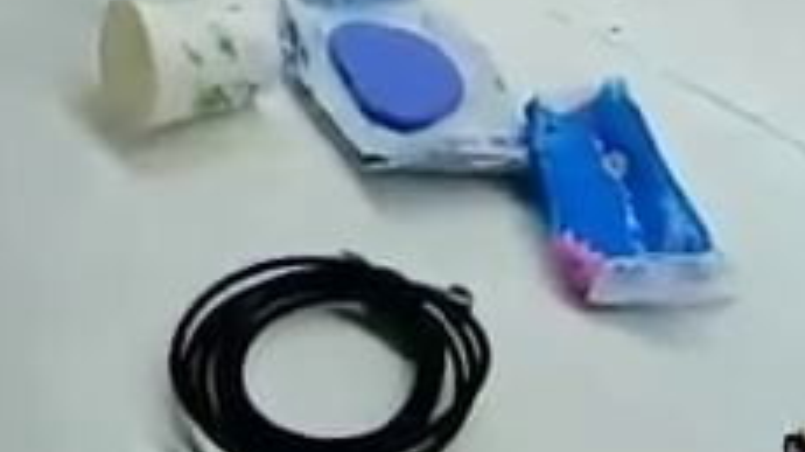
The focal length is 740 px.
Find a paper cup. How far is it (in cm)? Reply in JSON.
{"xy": [169, 61], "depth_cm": 35.0}
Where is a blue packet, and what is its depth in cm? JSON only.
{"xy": [628, 243], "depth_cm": 35.0}
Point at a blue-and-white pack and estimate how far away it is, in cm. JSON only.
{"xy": [397, 78], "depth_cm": 45.1}
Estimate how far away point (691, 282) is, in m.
0.33
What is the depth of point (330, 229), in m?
0.35
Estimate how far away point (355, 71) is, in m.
0.45
